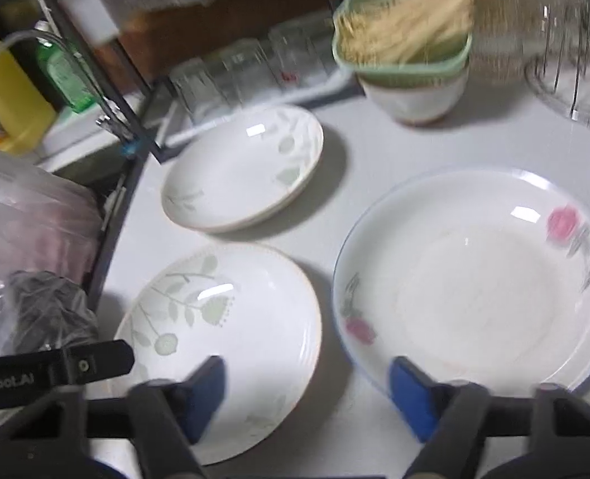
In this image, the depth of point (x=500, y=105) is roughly 39 centimeters.
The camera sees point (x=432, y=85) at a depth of 33 centimeters.
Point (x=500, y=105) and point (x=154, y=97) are 45 centimeters apart.
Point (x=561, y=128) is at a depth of 34 centimeters.
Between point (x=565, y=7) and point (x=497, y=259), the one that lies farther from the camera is point (x=565, y=7).
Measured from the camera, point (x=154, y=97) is 54 centimeters away.
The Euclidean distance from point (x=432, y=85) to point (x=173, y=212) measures 28 centimeters.
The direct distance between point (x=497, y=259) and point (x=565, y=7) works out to 31 centimeters.
